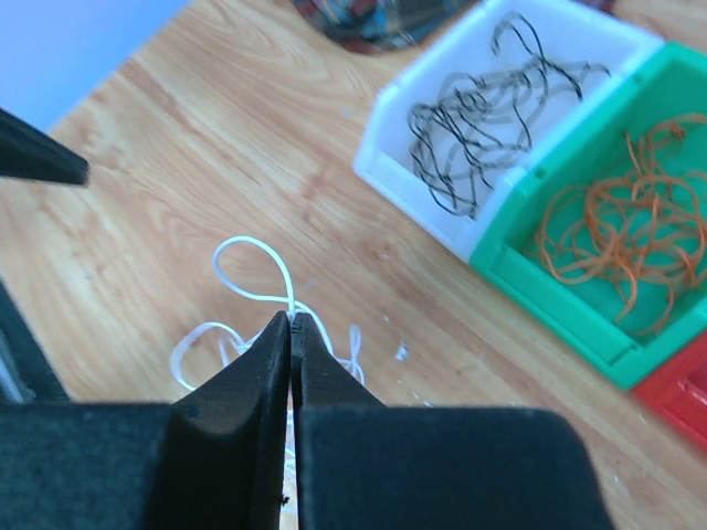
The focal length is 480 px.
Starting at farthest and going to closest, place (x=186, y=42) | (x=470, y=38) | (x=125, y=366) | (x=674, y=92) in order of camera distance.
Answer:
1. (x=186, y=42)
2. (x=125, y=366)
3. (x=470, y=38)
4. (x=674, y=92)

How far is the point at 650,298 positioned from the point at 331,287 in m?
0.219

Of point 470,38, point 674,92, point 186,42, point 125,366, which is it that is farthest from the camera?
point 186,42

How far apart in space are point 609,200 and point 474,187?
93mm

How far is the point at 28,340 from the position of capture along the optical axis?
0.434 m

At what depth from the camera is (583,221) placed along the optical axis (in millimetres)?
348

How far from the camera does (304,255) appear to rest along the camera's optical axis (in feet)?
1.312

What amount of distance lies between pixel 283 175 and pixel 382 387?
0.212m

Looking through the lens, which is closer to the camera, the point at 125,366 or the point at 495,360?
the point at 495,360

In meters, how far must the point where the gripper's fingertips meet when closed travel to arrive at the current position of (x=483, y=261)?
0.210

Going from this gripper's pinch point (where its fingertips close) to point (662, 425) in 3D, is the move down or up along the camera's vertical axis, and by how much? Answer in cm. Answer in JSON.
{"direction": "down", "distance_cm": 8.0}

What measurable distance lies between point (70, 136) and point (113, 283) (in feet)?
0.701

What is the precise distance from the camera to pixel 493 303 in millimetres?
355

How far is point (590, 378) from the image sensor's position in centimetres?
32.4

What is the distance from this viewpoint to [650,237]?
0.336m

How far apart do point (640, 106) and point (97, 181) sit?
0.486m

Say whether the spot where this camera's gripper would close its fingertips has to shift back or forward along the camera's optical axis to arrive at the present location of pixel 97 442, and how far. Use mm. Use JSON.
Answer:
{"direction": "back", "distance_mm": 118}

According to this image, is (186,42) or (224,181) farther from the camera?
(186,42)

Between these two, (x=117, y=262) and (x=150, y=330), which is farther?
(x=117, y=262)

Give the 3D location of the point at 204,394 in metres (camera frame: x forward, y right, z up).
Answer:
(0.081, -0.026, -0.023)

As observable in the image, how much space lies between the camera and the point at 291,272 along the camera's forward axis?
39.7cm

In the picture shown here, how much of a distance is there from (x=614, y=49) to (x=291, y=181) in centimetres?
26.3

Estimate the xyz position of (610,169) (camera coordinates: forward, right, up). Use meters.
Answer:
(0.348, 0.180, 0.067)

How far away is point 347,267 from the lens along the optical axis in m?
0.388

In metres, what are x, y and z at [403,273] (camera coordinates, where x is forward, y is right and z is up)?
(0.377, 0.038, -0.006)

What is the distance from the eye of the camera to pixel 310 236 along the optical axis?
1.330 feet

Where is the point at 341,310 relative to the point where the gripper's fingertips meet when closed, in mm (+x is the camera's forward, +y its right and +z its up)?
(227, 9, -17)
